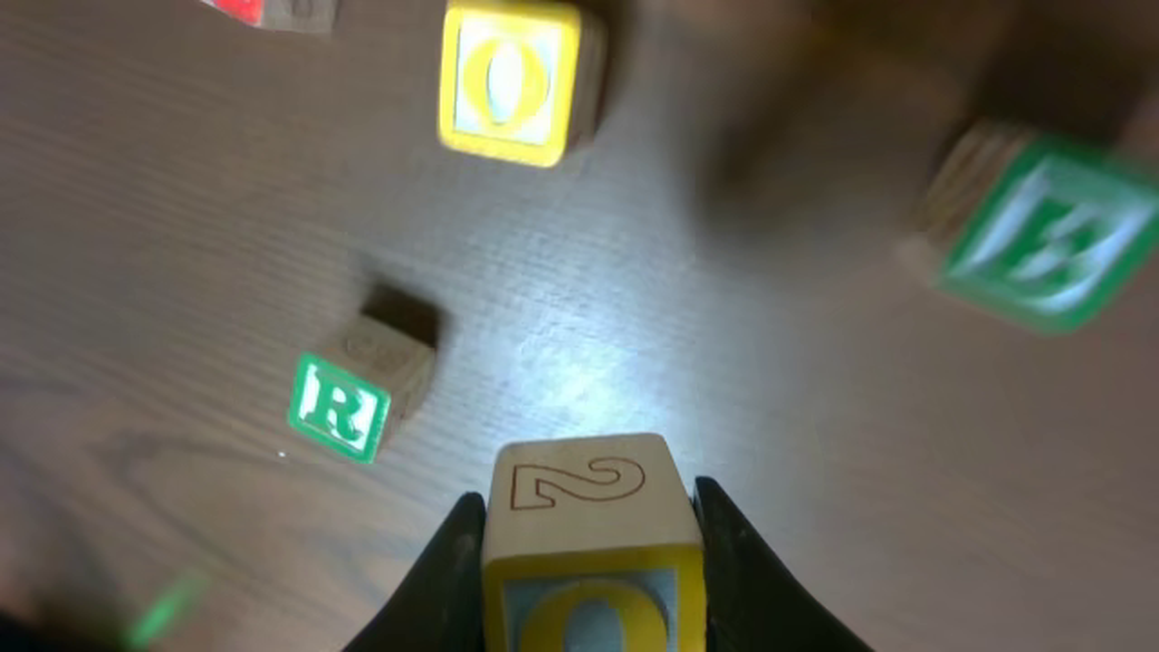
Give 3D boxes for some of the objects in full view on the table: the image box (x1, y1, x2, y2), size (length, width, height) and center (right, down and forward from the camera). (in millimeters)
1. green letter block: [288, 317, 433, 464]; [33, 30, 31]; [-66, 18, 186] mm

